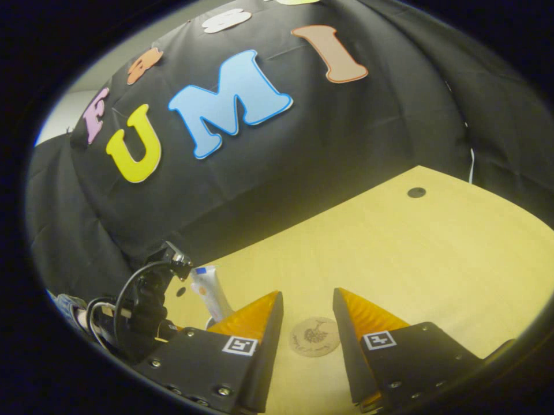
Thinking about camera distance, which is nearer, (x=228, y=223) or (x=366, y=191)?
(x=366, y=191)

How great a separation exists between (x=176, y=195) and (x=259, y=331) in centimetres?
65.7

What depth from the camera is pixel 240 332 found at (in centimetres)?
8.1

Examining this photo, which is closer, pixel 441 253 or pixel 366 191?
pixel 441 253

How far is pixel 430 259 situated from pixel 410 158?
0.427m

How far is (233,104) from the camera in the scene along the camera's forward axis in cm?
46.7

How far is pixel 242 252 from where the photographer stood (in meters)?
0.587

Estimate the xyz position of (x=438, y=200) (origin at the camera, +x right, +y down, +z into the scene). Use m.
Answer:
(0.368, -0.030, 0.323)

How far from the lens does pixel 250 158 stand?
1.753ft

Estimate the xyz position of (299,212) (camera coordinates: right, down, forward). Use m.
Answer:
(0.069, 0.018, 0.587)

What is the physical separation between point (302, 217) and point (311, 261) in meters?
0.235

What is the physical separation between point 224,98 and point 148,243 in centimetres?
70.5

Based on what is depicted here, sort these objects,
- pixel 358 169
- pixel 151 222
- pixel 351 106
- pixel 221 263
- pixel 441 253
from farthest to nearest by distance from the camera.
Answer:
1. pixel 151 222
2. pixel 221 263
3. pixel 358 169
4. pixel 351 106
5. pixel 441 253

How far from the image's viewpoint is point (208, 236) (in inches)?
26.12

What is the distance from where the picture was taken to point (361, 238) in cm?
36.5

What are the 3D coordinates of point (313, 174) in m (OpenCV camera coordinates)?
(0.104, -0.110, 0.533)

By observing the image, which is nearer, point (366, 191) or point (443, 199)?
point (443, 199)

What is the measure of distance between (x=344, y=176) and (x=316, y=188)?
93mm

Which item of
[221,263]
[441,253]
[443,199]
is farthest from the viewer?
[221,263]

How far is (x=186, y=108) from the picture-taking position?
0.487 metres

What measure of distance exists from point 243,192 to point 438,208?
530mm

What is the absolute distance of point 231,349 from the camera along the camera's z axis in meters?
0.060

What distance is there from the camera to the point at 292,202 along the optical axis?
0.574m
